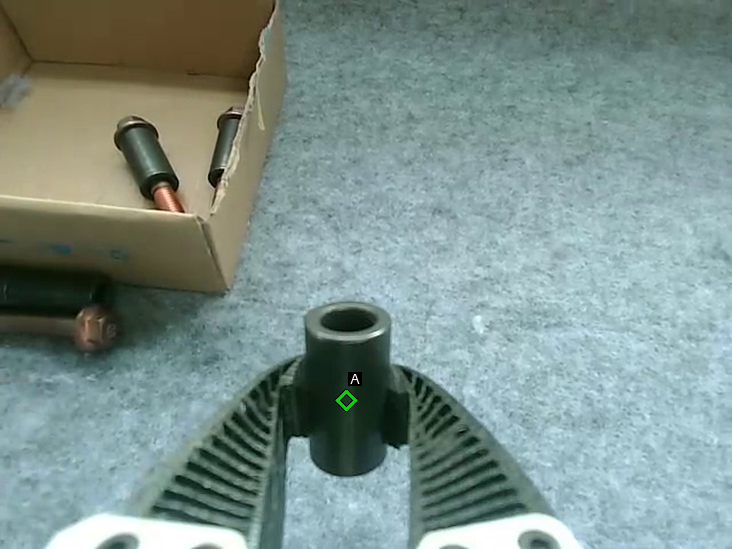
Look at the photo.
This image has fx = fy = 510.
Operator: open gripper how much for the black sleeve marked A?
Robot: approx. 1.9 cm
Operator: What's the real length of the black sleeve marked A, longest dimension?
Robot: approx. 3.8 cm
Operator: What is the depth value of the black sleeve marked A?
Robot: approx. 10.2 cm
